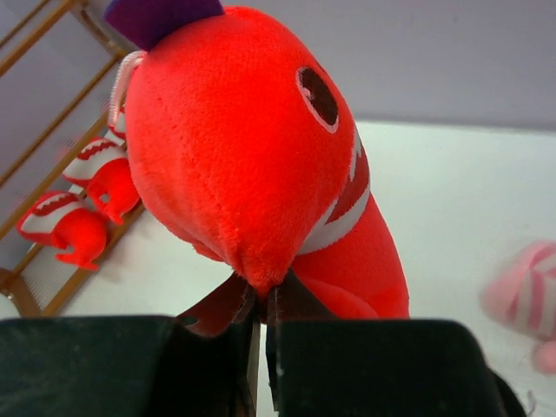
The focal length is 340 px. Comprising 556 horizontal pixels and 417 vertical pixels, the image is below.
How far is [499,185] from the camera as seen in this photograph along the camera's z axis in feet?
1.403

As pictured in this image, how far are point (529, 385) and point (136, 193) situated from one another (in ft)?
2.019

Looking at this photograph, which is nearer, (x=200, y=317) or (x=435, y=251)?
(x=200, y=317)

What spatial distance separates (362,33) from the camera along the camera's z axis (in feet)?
1.344

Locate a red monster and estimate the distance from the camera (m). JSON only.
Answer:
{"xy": [252, 148], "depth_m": 0.092}

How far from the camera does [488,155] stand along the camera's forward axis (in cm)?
45.1

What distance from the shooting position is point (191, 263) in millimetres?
560

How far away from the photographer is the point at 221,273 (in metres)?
0.530

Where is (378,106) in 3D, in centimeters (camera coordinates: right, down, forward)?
(15.0, -15.9, 52.1)

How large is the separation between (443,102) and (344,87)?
139 millimetres

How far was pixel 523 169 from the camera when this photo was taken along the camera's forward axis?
0.425m

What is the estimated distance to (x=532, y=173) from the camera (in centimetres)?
42.0

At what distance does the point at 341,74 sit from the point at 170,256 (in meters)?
0.399

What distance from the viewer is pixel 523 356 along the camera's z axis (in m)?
0.342

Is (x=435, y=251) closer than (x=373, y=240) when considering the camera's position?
No

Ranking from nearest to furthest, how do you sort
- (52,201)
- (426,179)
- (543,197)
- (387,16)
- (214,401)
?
(214,401) → (387,16) → (543,197) → (426,179) → (52,201)

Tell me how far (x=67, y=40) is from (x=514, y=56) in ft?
2.262

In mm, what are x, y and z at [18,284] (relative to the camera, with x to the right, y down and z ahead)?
(-521, 147, 676)
